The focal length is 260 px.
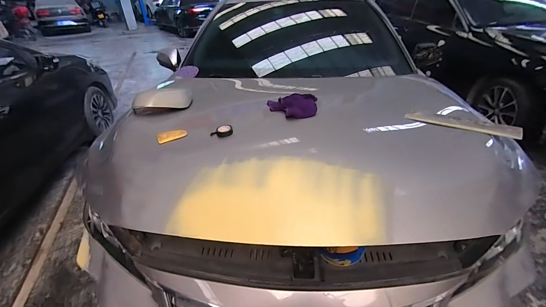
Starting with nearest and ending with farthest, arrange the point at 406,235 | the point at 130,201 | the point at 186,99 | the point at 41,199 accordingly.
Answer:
the point at 406,235 → the point at 130,201 → the point at 186,99 → the point at 41,199

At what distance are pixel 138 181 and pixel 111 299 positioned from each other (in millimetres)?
432

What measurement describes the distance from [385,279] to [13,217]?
239.3cm

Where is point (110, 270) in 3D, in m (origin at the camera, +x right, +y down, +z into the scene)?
(-0.547, 0.394, 0.891)

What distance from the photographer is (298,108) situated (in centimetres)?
95.6

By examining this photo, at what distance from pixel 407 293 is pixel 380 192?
349 mm

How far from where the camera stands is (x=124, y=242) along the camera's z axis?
2.873ft

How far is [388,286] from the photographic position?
0.684 metres

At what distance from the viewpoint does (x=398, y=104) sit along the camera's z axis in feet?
5.659

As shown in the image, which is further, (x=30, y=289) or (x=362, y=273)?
(x=30, y=289)

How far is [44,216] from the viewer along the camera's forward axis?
6.644ft

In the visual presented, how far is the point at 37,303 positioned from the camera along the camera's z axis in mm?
1469

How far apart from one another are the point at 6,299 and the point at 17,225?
568 millimetres

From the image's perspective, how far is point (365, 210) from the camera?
65.1 centimetres

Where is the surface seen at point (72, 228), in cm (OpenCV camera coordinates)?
(-145.6, 54.8, 192.3)

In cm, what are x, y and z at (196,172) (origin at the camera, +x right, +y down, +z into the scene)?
(-22.2, 5.7, 77.0)

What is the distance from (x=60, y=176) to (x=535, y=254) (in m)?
3.576

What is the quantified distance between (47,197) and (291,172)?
2399 millimetres

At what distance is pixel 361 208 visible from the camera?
2.150 feet

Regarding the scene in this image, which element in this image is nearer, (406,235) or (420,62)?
(406,235)

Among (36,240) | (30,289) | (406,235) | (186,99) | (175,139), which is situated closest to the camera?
(406,235)

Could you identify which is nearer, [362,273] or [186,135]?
[362,273]

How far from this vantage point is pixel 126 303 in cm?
84.1
